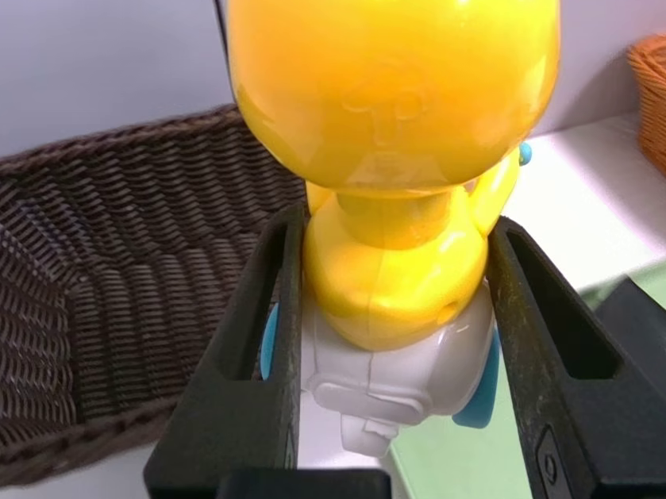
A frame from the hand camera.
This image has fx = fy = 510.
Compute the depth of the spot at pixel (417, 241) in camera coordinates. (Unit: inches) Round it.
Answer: 5 inches
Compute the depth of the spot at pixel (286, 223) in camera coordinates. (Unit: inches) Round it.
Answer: 6 inches
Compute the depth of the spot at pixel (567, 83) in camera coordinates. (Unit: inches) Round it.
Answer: 17 inches
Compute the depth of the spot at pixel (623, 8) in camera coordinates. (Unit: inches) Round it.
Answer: 15 inches
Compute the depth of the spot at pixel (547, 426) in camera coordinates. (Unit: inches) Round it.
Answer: 4 inches
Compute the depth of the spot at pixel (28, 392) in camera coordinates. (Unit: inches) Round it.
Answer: 12 inches
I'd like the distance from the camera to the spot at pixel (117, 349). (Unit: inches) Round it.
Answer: 14 inches
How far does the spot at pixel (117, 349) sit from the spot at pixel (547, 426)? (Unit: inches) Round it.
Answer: 12 inches
